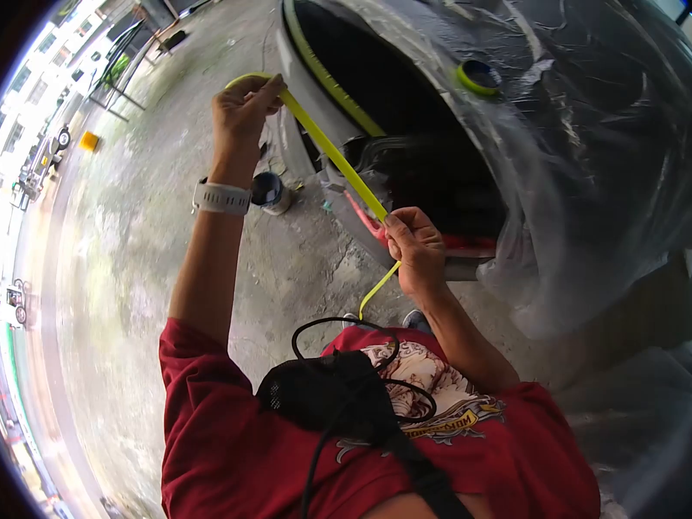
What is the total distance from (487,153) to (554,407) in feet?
1.323

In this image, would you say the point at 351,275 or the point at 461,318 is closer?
the point at 461,318

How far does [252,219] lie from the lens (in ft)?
5.328

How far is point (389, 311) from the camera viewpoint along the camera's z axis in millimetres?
1432

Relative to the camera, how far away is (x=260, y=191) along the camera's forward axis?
141.2 centimetres

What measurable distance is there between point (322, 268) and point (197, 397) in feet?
4.268

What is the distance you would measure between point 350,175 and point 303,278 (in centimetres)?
125.9

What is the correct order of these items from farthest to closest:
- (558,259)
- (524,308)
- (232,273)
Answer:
(524,308) > (558,259) > (232,273)

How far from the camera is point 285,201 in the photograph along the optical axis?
149.8 centimetres

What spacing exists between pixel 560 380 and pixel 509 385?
1.324 metres

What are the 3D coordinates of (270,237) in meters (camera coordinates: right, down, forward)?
(-0.460, -0.135, 1.575)

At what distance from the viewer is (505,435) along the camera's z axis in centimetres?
19.1

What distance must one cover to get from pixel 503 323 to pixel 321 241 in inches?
47.19

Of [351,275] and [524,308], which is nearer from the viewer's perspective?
[524,308]

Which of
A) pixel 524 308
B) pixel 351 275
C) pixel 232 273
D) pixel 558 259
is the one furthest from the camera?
pixel 351 275

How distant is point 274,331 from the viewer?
148.7 cm

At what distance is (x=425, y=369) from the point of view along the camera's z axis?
1.089 feet

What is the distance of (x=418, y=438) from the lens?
0.213 meters

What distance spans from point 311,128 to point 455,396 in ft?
1.238

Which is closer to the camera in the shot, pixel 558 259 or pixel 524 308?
pixel 558 259

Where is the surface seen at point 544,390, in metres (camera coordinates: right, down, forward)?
(0.289, 0.194, 0.276)

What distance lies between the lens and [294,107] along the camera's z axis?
0.280 metres

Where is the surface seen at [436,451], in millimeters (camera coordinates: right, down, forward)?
(80, 180, 191)
